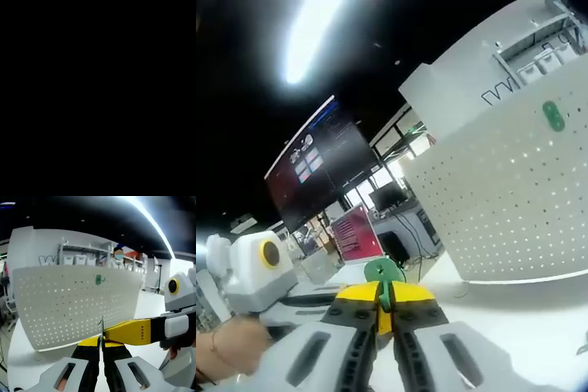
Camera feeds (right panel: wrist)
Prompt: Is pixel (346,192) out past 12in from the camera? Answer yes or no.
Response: Yes.

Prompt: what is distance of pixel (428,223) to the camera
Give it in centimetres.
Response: About 251.4cm.

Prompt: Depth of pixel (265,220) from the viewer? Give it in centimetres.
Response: About 474.2cm.

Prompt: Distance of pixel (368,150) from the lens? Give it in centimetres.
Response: About 56.4cm.

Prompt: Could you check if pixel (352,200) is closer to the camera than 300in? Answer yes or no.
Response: Yes.

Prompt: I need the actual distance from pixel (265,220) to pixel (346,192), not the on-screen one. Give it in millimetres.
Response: About 5921mm.

